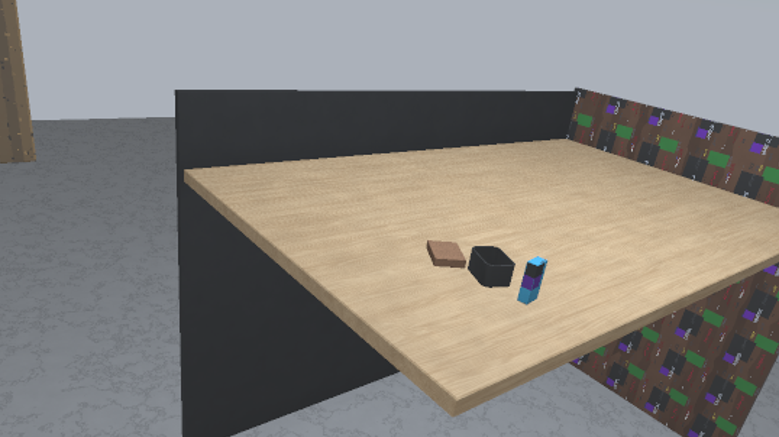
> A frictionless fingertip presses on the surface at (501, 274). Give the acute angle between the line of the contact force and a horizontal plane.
approximately 1 deg
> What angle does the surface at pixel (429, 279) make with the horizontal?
approximately 0 deg
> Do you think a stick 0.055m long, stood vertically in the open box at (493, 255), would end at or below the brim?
no
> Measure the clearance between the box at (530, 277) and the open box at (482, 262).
approximately 0.033m
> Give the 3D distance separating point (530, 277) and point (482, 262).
approximately 0.087m
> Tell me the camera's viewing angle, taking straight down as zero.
approximately 69 deg
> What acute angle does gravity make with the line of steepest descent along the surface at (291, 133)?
approximately 0 deg
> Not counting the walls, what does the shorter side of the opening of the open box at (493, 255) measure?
approximately 0.049m
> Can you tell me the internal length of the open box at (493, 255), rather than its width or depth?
approximately 0.070m
